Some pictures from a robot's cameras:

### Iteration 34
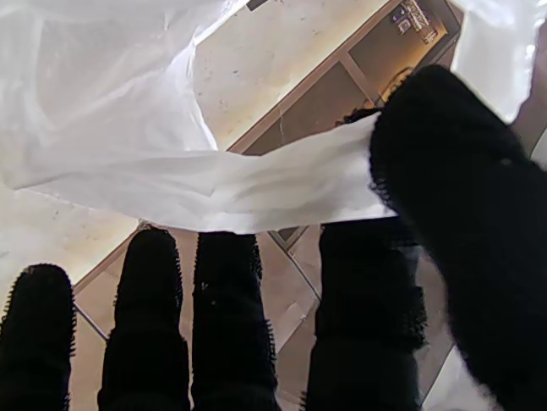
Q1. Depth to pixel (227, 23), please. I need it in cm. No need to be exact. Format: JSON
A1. {"estimate_cm": 65}

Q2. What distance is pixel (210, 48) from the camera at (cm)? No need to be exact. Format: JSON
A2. {"estimate_cm": 62}

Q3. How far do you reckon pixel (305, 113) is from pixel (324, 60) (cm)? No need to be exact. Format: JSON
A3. {"estimate_cm": 12}


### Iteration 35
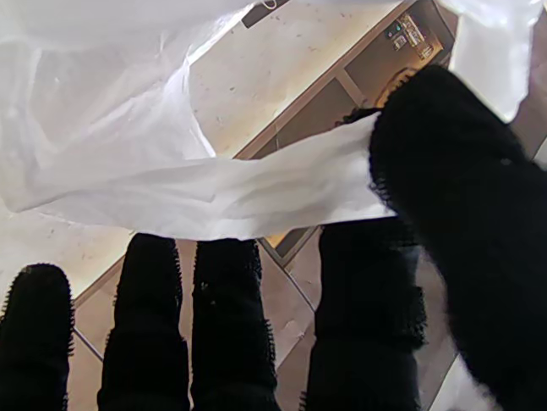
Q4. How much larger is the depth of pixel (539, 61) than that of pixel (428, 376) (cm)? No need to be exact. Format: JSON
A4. {"estimate_cm": 42}

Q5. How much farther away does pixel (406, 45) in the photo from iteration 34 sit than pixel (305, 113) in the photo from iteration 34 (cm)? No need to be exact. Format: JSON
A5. {"estimate_cm": 21}

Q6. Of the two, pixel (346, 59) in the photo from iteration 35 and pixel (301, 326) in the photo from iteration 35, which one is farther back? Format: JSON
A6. {"estimate": "pixel (346, 59) in the photo from iteration 35"}

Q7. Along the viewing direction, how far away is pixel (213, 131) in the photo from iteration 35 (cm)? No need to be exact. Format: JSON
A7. {"estimate_cm": 61}

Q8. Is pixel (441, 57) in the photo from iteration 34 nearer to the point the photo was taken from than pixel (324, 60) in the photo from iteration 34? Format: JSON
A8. {"estimate": false}

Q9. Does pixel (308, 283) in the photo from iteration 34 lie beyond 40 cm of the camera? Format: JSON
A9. {"estimate": true}

